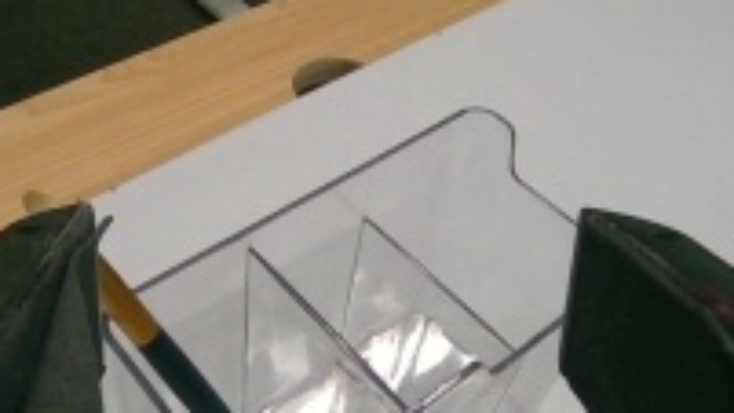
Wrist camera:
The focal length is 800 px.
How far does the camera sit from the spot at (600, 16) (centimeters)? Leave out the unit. 46.8
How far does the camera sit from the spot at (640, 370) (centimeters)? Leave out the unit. 9.0
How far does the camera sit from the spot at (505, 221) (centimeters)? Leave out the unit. 24.3
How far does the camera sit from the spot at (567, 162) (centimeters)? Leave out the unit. 38.0
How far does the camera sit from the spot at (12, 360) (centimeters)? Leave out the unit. 6.9
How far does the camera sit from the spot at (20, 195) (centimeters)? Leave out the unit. 34.8
